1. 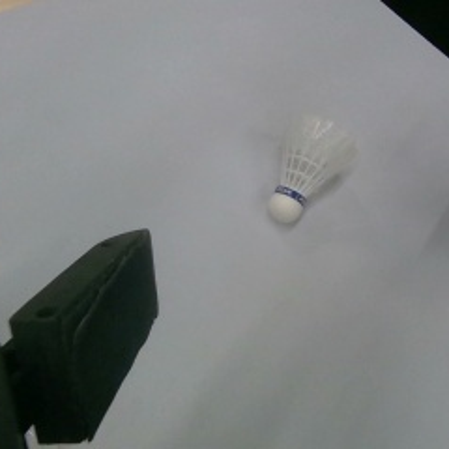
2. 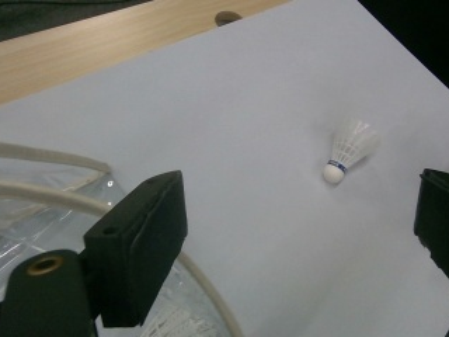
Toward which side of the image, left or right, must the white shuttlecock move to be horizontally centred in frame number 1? Left.
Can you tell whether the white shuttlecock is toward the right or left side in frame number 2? Right.
